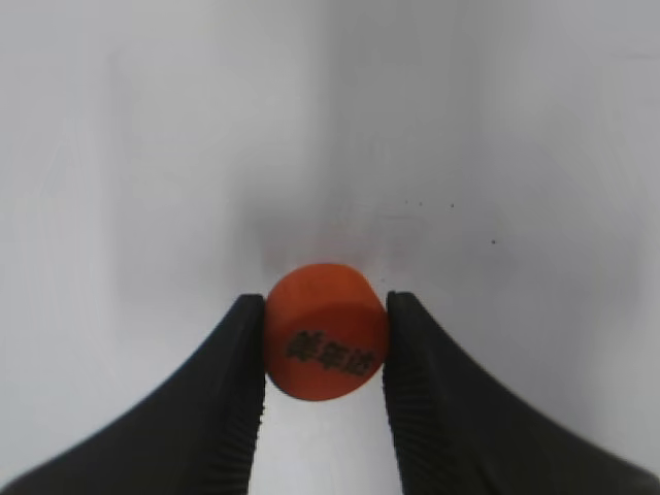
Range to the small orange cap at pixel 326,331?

about 104 millimeters

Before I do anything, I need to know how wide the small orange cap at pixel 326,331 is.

about 26 millimeters

